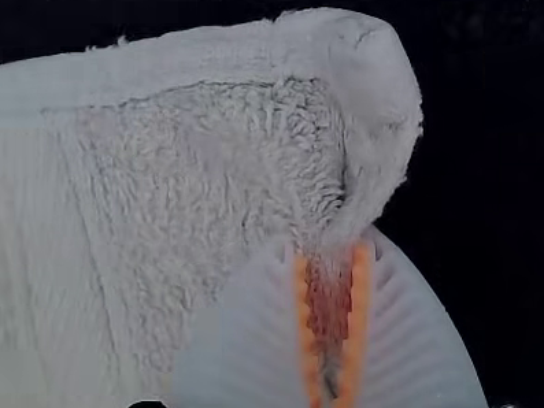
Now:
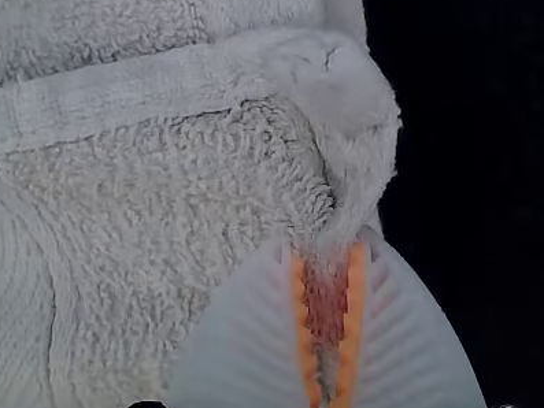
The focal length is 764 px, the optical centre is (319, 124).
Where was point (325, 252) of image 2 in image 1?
moved
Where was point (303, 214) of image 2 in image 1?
moved
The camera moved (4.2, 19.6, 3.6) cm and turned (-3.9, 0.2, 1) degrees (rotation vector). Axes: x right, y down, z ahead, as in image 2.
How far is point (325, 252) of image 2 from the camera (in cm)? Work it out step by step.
In image 1: it moved, so can't triangulate
Estimated depth ≈ 12.6 cm
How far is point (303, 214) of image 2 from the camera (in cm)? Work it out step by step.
In image 1: it moved, so can't triangulate
Estimated depth ≈ 12.8 cm
